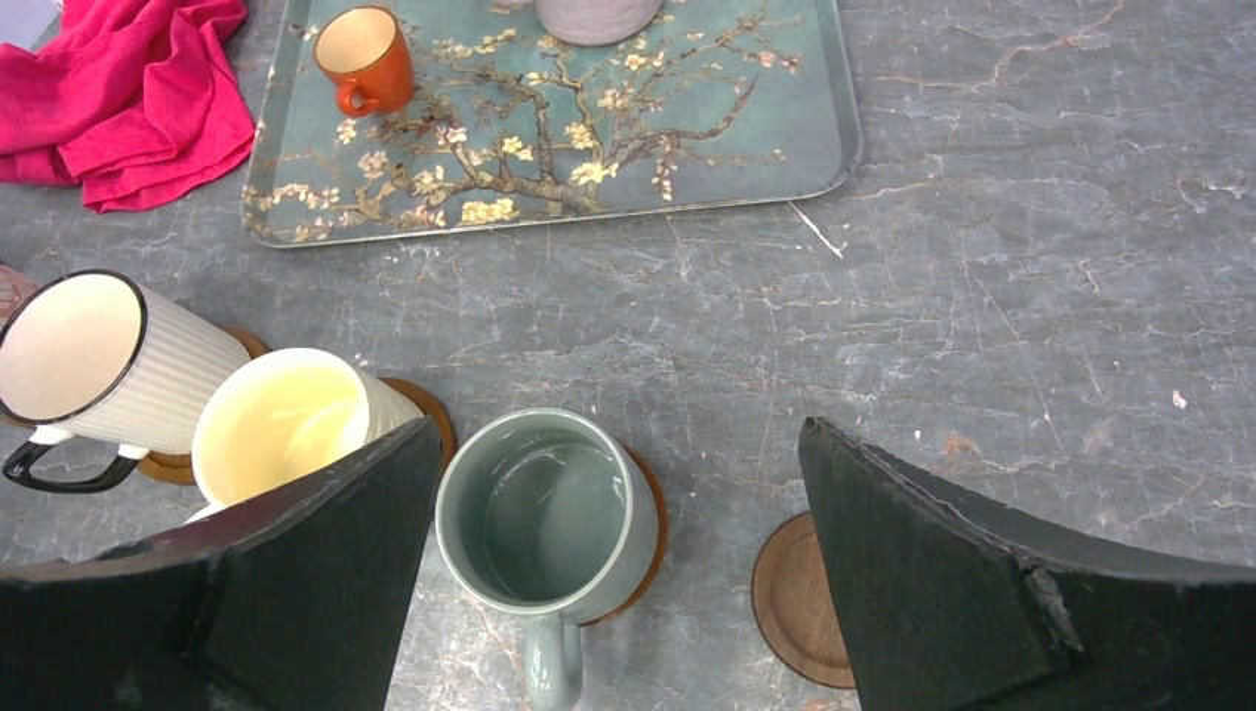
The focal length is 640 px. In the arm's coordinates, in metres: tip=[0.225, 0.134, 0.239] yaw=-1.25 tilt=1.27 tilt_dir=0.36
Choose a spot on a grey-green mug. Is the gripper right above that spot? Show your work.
Grey-green mug: pixel (547, 514)
Going straight down, the gripper lands at: (677, 539)
Gap right in the picture ≈ -0.074 m
Gap up in the picture ≈ 0.014 m
Picture right, in the arm's axes = (cos(yaw), sin(yaw)) = (cos(-1.25), sin(-1.25)) = (0.315, -0.949)
Picture up, in the arm's axes = (-sin(yaw), cos(yaw)) = (0.949, 0.315)
Move = gap right · picture right + gap up · picture up = -0.074 · (0.315, -0.949) + 0.014 · (0.949, 0.315) = (-0.010, 0.075) m
Target = tip + move = (0.225, 0.134) + (-0.010, 0.075) = (0.215, 0.209) m
Length of the move = √((-0.010)² + 0.075²) = 0.076 m
Lined up (within 0.02 m)? 0.076 ≥ 0.02, so no
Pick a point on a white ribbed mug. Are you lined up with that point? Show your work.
White ribbed mug: pixel (116, 362)
Going straight down, the gripper lands at: (677, 539)
Gap right in the picture ≈ -0.311 m
Gap up in the picture ≈ 0.092 m
Picture right, in the arm's axes = (cos(yaw), sin(yaw)) = (cos(-1.25), sin(-1.25)) = (0.315, -0.949)
Picture up, in the arm's axes = (-sin(yaw), cos(yaw)) = (0.949, 0.315)
Move = gap right · picture right + gap up · picture up = -0.311 · (0.315, -0.949) + 0.092 · (0.949, 0.315) = (-0.011, 0.324) m
Target = tip + move = (0.225, 0.134) + (-0.011, 0.324) = (0.214, 0.458) m
Length of the move = √((-0.011)² + 0.324²) = 0.324 m
Lined up (within 0.02 m)? 0.324 ≥ 0.02, so no
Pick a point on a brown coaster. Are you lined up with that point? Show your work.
Brown coaster: pixel (791, 600)
Going straight down, the gripper lands at: (677, 539)
Gap right in the picture ≈ 0.059 m
Gap up in the picture ≈ -0.033 m
Picture right, in the arm's axes = (cos(yaw), sin(yaw)) = (cos(-1.25), sin(-1.25)) = (0.315, -0.949)
Picture up, in the arm's axes = (-sin(yaw), cos(yaw)) = (0.949, 0.315)
Move = gap right · picture right + gap up · picture up = 0.059 · (0.315, -0.949) + (-0.033) · (0.949, 0.315) = (-0.013, -0.066) m
Target = tip + move = (0.225, 0.134) + (-0.013, -0.066) = (0.212, 0.068) m
Length of the move = √((-0.013)² + (-0.066)²) = 0.067 m
Lined up (within 0.02 m)? 0.067 ≥ 0.02, so no
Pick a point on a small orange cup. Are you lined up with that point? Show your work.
Small orange cup: pixel (359, 45)
Going straight down, the gripper lands at: (677, 539)
Gap right in the picture ≈ -0.211 m
Gap up in the picture ≈ 0.335 m
Picture right, in the arm's axes = (cos(yaw), sin(yaw)) = (cos(-1.25), sin(-1.25)) = (0.315, -0.949)
Picture up, in the arm's axes = (-sin(yaw), cos(yaw)) = (0.949, 0.315)
Move = gap right · picture right + gap up · picture up = -0.211 · (0.315, -0.949) + 0.335 · (0.949, 0.315) = (0.251, 0.306) m
Target = tip + move = (0.225, 0.134) + (0.251, 0.306) = (0.476, 0.440) m
Length of the move = √(0.251² + 0.306²) = 0.396 m
Lined up (within 0.02 m)? 0.396 ≥ 0.02, so no
